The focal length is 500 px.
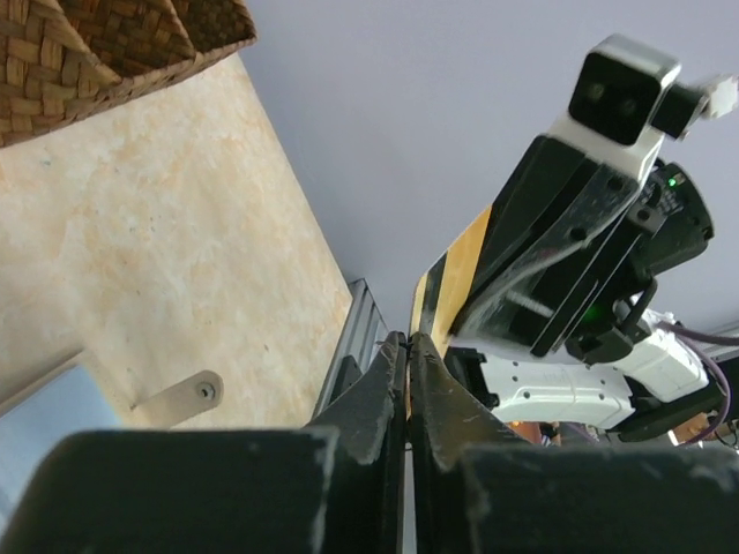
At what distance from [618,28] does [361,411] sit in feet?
2.286

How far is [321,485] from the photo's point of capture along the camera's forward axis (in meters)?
0.032

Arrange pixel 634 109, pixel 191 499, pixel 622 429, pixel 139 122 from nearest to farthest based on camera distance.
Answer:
pixel 191 499, pixel 634 109, pixel 139 122, pixel 622 429

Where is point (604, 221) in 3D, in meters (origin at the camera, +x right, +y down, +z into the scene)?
(0.110, -0.026, 0.225)

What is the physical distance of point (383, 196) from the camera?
0.746 m

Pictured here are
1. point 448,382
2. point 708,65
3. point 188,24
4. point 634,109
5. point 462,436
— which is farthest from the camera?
point 708,65

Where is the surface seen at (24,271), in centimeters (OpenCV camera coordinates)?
(-16.1, -0.2, 24.6)

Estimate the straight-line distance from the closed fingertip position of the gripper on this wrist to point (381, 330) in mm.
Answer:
647

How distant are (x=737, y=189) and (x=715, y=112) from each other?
0.529 meters

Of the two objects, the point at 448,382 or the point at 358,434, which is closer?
the point at 358,434

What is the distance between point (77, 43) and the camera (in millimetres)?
202

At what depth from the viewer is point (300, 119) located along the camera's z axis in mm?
709

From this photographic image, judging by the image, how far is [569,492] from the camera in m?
0.030

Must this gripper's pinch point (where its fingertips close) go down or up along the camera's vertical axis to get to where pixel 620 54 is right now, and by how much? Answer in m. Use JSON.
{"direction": "up", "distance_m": 0.128}

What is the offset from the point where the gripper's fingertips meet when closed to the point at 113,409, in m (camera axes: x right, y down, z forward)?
(-0.142, 0.048, 0.115)

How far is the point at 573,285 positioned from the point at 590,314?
0.119 metres

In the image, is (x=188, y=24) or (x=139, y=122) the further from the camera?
(x=188, y=24)

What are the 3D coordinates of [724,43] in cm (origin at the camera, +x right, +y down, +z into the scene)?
(44.8, -29.6, 58.9)

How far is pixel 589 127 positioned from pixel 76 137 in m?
0.295

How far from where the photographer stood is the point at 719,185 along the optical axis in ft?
2.116

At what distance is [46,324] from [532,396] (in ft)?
1.298

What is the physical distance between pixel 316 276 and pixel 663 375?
39.1cm

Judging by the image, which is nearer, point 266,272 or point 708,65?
point 266,272

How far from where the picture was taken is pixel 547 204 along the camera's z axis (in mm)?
234

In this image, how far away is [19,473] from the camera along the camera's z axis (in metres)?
0.202

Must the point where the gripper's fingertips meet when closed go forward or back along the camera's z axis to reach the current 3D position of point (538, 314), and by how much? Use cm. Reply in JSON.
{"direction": "forward", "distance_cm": 9.5}

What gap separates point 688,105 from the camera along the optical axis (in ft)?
0.750
